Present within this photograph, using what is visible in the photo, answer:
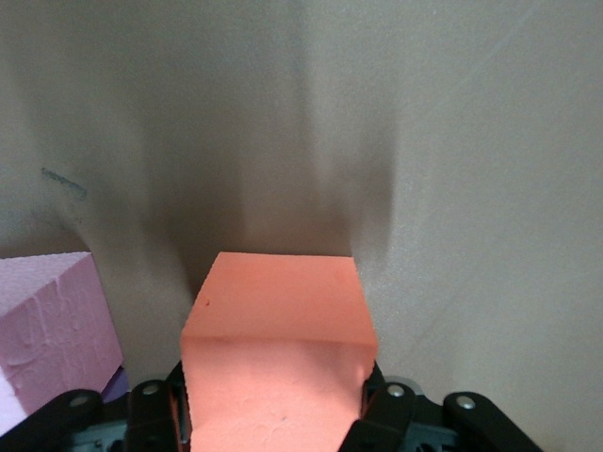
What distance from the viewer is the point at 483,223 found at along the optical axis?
162 mm

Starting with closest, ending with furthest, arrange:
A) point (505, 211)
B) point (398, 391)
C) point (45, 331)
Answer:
point (398, 391) < point (45, 331) < point (505, 211)

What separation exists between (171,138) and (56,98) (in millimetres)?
47

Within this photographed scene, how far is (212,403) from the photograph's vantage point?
0.384 feet

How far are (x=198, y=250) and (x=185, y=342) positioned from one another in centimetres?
6.5

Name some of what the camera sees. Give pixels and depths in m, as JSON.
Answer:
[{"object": "orange block", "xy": [278, 362], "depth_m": 0.111}]

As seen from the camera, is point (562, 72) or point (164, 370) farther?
point (164, 370)

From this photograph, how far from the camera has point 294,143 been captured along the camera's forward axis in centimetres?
15.0

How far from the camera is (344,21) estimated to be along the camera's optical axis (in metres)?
0.134

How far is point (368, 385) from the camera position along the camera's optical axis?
12.0 cm

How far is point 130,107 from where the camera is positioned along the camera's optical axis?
0.475 ft

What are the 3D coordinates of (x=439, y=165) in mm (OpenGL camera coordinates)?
(57, 27, -153)

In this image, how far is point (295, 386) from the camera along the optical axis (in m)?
0.115

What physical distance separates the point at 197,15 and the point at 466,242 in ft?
0.476

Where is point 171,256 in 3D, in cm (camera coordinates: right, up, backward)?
(-6.1, -1.2, -16.8)

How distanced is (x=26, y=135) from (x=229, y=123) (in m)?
0.084

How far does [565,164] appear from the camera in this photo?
0.153 meters

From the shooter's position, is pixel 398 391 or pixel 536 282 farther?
pixel 536 282
